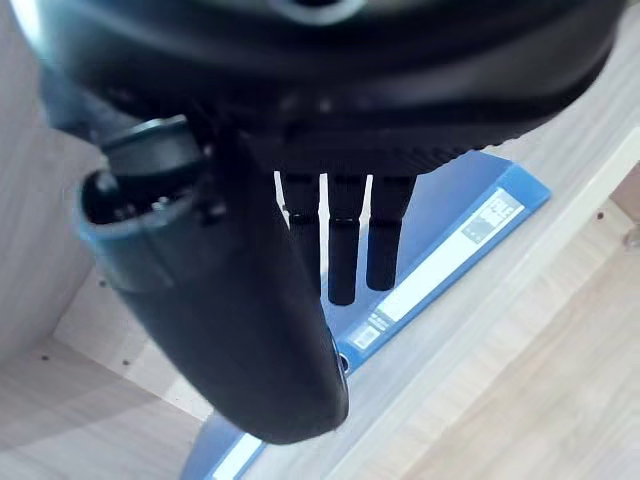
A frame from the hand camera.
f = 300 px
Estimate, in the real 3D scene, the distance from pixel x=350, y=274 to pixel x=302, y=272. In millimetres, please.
88 millimetres
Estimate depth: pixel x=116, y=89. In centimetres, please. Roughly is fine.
4 centimetres
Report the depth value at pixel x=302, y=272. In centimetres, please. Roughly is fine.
6 centimetres
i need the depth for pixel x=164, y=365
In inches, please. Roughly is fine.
21 inches
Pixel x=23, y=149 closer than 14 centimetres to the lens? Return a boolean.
False
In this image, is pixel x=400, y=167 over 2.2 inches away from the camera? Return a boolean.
True
